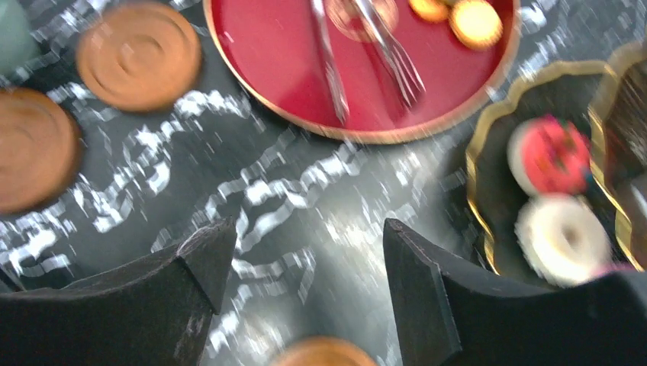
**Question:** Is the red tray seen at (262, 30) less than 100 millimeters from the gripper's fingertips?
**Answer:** No.

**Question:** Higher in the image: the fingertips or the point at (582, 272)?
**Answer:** In the image, the fingertips appear higher than the point at (582, 272).

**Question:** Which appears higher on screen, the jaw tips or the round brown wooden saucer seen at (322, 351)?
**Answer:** The jaw tips are higher in the photo.

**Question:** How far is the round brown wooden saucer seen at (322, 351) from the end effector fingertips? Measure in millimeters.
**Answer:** Looks like 157 millimeters.

